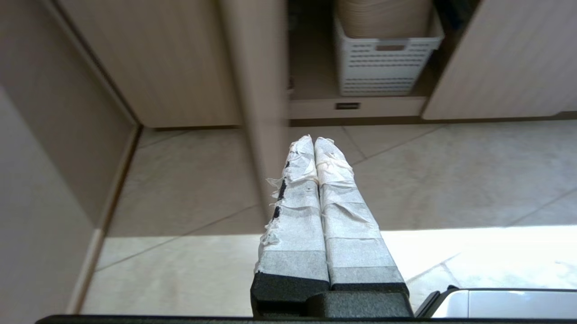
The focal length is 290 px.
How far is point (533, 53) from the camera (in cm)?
68.4
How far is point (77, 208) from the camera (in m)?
0.654
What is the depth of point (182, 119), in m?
0.860
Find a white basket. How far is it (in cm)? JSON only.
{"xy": [379, 63], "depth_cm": 78.8}
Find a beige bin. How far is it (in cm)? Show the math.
Location: (373, 18)
Endpoints: (339, 19), (429, 19)
Apparent span = 429 - 339 = 90 px
Actual span ≈ 23.5 cm
Depth = focal length * actual span / apparent span = 290 * 23.5 / 90 = 75.7 cm
